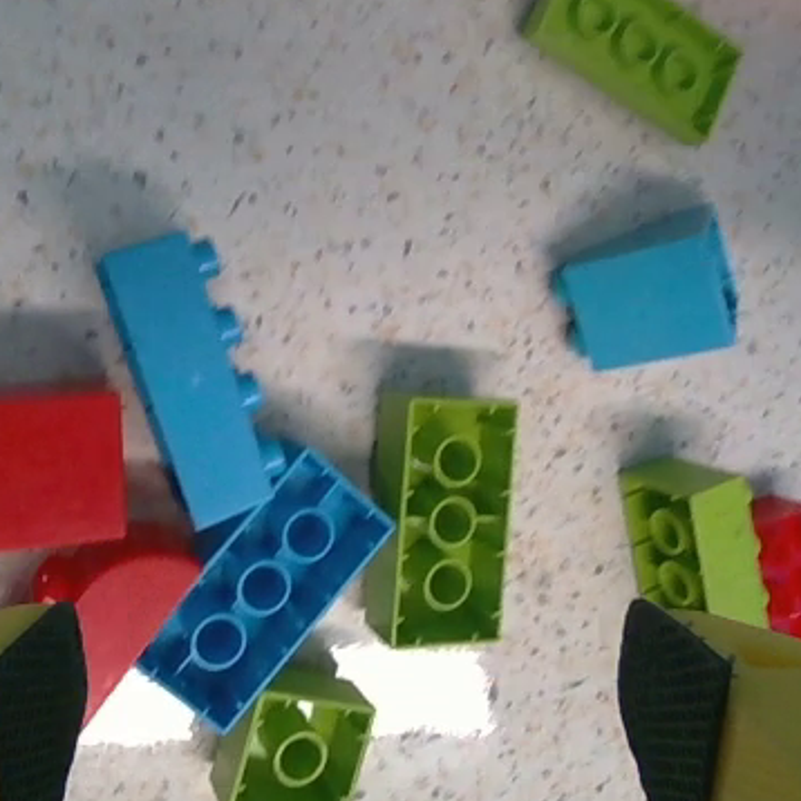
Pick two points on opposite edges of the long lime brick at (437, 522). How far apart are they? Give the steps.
Real span ≈ 6.3 cm
Edges: (428, 645), (447, 398)
Apparent span = √((447 − 428)² + (645 − 398)²) = 248 px
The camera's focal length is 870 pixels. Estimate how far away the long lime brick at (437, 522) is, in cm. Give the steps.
Distance from the camera = focal length × real span / apparent span = 870 × 6.3 / 248 = 22.1 cm
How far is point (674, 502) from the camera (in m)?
0.247
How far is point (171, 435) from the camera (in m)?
0.188
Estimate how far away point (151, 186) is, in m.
0.215
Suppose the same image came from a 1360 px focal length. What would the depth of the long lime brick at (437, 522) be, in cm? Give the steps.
Distance from the camera = focal length × real span / apparent span = 1360 × 6.3 / 248 = 34.5 cm
